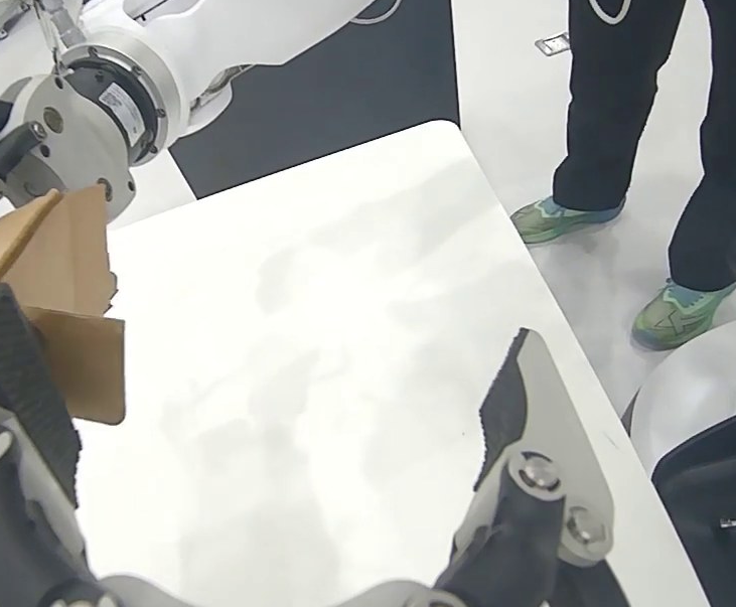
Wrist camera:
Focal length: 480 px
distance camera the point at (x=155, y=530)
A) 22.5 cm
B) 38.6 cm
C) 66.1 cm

B

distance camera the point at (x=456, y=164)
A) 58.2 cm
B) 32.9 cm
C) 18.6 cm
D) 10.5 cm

A

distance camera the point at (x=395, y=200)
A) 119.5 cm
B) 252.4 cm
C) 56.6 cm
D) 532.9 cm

C

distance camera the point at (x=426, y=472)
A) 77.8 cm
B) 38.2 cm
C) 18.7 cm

B

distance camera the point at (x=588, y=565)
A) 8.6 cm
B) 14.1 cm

A

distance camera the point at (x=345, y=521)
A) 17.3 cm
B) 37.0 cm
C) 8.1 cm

B

